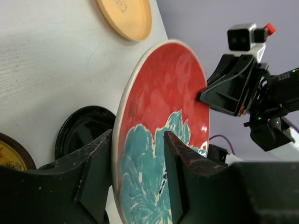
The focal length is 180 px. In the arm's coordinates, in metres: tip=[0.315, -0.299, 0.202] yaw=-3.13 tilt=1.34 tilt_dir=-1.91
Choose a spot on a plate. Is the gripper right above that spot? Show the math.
Plate: pixel (163, 102)
Where the gripper would land: (132, 135)
Offset right in the picture: about 0.048 m
Offset up in the picture: about 0.041 m
Picture right, in the arm's axes = (cos(yaw), sin(yaw)) = (cos(-3.13), sin(-3.13)) = (-1.000, -0.012)
Picture up, in the arm's axes = (-sin(yaw), cos(yaw)) = (0.012, -1.000)
Move = offset right * picture right + offset up * picture up = 0.048 * (-1.000, -0.012) + 0.041 * (0.012, -1.000) = (-0.048, -0.042) m
Target = tip + move = (0.315, -0.299) + (-0.048, -0.042) = (0.267, -0.341) m
Length of the move = sqrt((-0.048)^2 + (-0.042)^2) = 0.064 m
Lined up (within 0.02 m)? 0.064 >= 0.02, so no
